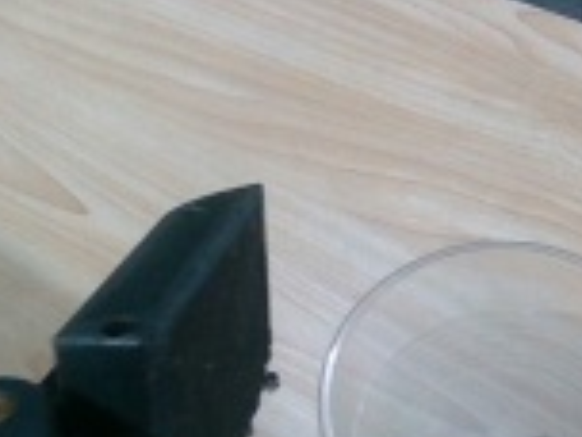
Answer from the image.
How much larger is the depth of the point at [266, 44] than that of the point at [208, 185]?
Depth difference is 5.2 cm.
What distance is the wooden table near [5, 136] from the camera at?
37.8 cm, roughly.
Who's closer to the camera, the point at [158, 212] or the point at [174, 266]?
The point at [174, 266].
